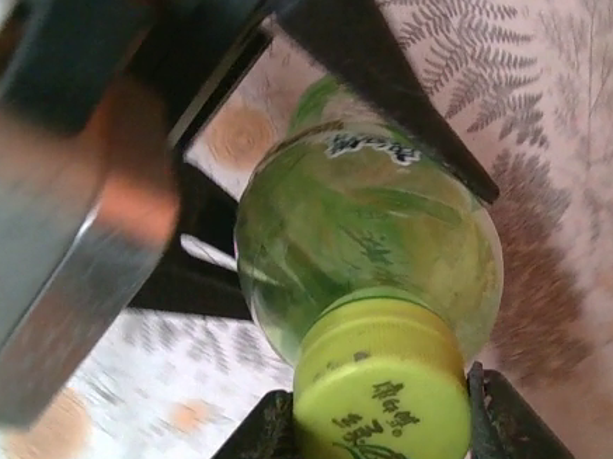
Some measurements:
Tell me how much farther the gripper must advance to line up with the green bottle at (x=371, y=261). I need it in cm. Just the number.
2.4

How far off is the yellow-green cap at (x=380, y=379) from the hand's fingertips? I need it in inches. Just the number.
0.6

